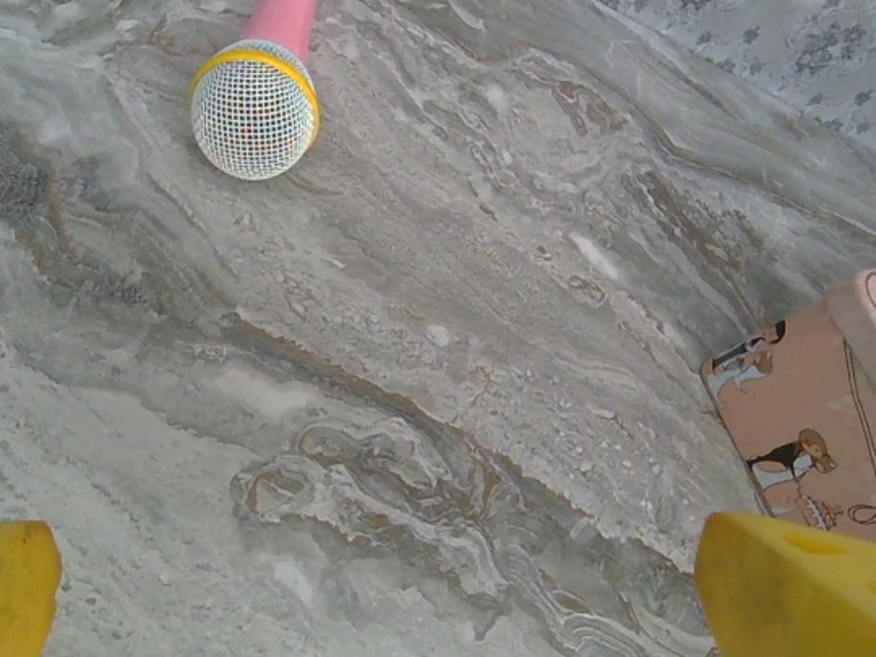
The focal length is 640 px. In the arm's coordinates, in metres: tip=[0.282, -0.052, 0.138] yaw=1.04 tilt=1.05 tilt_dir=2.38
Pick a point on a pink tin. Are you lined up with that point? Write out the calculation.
Pink tin: at (811, 427)
Where the gripper would land if it went straight down: (220, 633)
Gap right in the image ≈ 0.234 m
Gap up in the image ≈ 0.084 m
Image right, in the arm's axes = (cos(yaw), sin(yaw)) = (cos(1.04), sin(1.04)) = (0.506, 0.862)
Image up, in the arm's axes = (-sin(yaw), cos(yaw)) = (-0.862, 0.506)
Move = gap right × image right + gap up × image up = 0.234 × (0.506, 0.862) + 0.084 × (-0.862, 0.506) = (0.046, 0.244) m
Target = tip + move = (0.282, -0.052) + (0.046, 0.244) = (0.328, 0.192) m
Distance to move = √(0.046² + 0.244²) = 0.248 m
Lined up (within 0.02 m)? 0.248 ≥ 0.02, so no
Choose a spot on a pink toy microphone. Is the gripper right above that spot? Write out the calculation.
Pink toy microphone: at (257, 103)
Where the gripper would land if it went straight down: (220, 633)
Gap right in the image ≈ -0.018 m (measured parallel to the ground, though from here the point appears right of the landing spot)
Gap up in the image ≈ 0.171 m
Image right, in the arm's axes = (cos(yaw), sin(yaw)) = (cos(1.04), sin(1.04)) = (0.506, 0.862)
Image up, in the arm's axes = (-sin(yaw), cos(yaw)) = (-0.862, 0.506)
Move = gap right × image right + gap up × image up = -0.018 × (0.506, 0.862) + 0.171 × (-0.862, 0.506) = (-0.157, 0.071) m
Target = tip + move = (0.282, -0.052) + (-0.157, 0.071) = (0.125, 0.019) m
Distance to move = √((-0.157)² + 0.071²) = 0.172 m
Lined up (within 0.02 m)? 0.172 ≥ 0.02, so no
